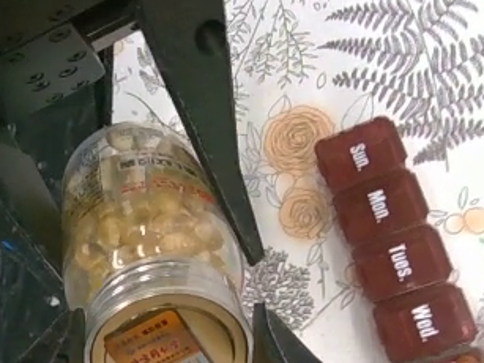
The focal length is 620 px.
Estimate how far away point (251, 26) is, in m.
0.361
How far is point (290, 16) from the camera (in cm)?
35.3
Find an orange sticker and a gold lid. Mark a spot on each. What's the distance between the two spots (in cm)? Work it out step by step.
Orange sticker: at (144, 348), depth ≈ 14.2 cm
Gold lid: at (207, 362), depth ≈ 14.7 cm
Offset in the image plane ≈ 1.5 cm
Depth offset = 14.7 - 14.2 = 0.5 cm
Straight-line distance = √(offset in the image plane² + depth offset²) = √(1.5² + 0.5²) = 1.6 cm
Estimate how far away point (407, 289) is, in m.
0.275
